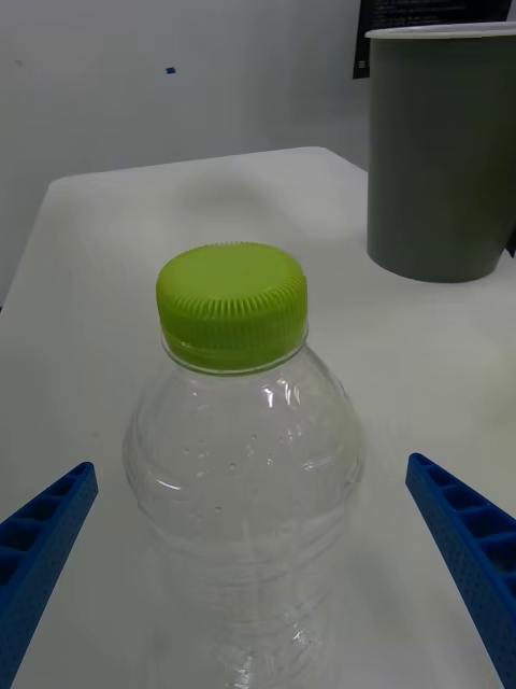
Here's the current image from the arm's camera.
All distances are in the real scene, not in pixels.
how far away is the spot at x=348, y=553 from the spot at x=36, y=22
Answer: They're about 176.5 cm apart.
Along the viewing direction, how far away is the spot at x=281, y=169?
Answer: It's 84.9 cm away.
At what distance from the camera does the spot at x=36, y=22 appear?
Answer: The spot at x=36, y=22 sits about 133.8 cm away.
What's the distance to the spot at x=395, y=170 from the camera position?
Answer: Its depth is about 42.7 cm.
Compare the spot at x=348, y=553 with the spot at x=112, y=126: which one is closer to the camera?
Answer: Looks like the spot at x=348, y=553.
